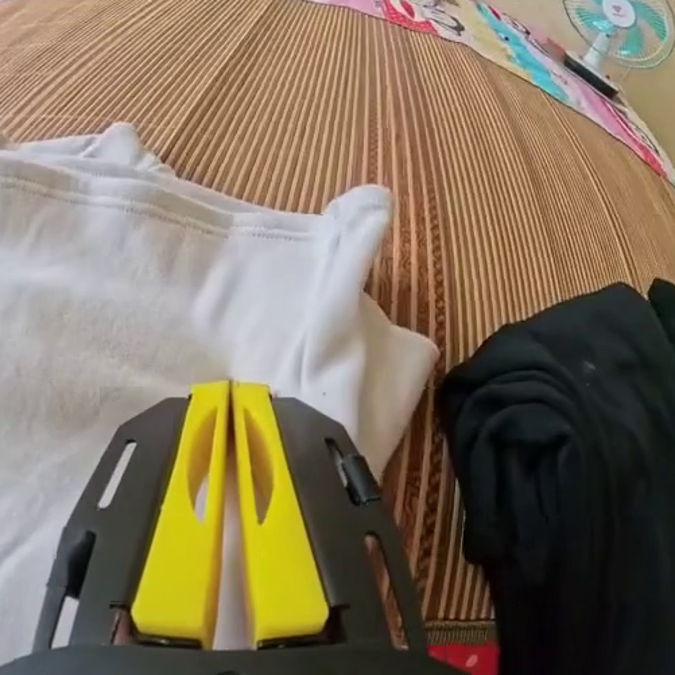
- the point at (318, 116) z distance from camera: 14.3in
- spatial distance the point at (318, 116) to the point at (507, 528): 15.3in
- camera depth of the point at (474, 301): 11.9in
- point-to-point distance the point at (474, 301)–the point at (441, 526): 6.8in
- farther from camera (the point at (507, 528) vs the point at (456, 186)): The point at (456, 186)
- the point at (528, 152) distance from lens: 19.0in
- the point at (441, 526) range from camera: 8.3in
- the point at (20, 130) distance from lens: 10.4in
